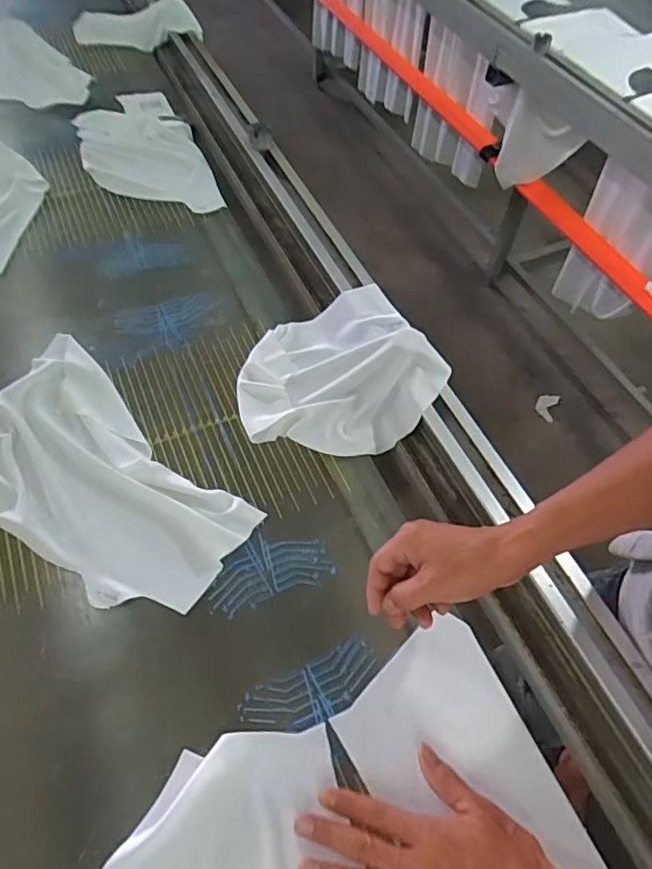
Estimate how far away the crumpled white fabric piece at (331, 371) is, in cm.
67.2
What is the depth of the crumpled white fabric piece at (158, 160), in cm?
94.3
